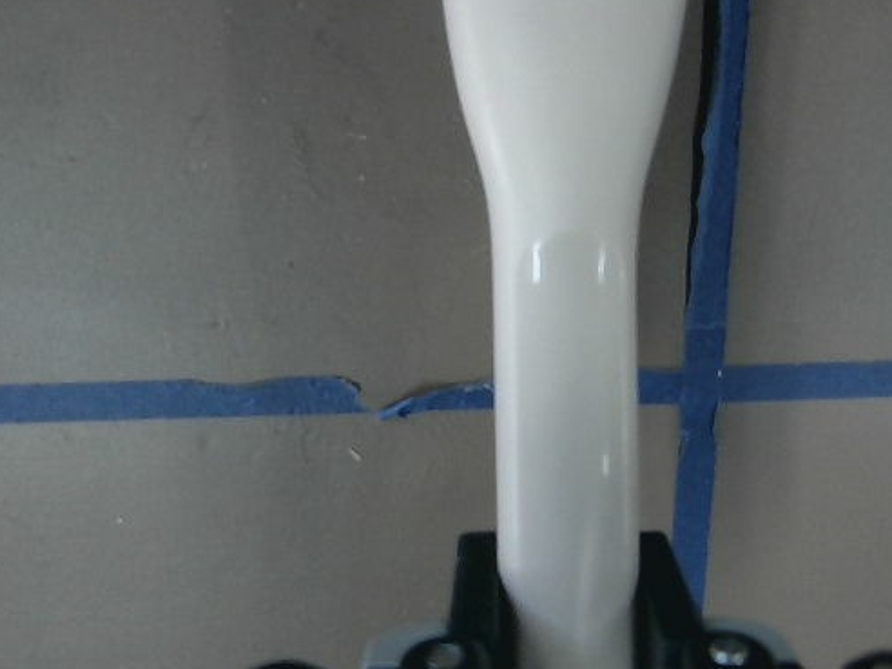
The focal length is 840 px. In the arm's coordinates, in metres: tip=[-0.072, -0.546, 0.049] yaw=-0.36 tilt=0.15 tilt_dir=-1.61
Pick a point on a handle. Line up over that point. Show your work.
Handle: at (570, 209)
Going straight down, the gripper lands at: (563, 590)
Gap right in the picture ≈ -0.002 m
Gap up in the picture ≈ 0.076 m
Picture right, in the arm's axes = (cos(yaw), sin(yaw)) = (cos(-0.36), sin(-0.36)) = (0.936, -0.352)
Picture up, in the arm's axes = (-sin(yaw), cos(yaw)) = (0.352, 0.936)
Move = gap right × picture right + gap up × picture up = -0.002 × (0.936, -0.352) + 0.076 × (0.352, 0.936) = (0.025, 0.072) m
New position = tip + move = (-0.072, -0.546) + (0.025, 0.072) = (-0.047, -0.474) m
Distance to move = √(0.025² + 0.072²) = 0.076 m
Lined up to begin with (within 0.02 m)? 0.076 ≥ 0.02, so no
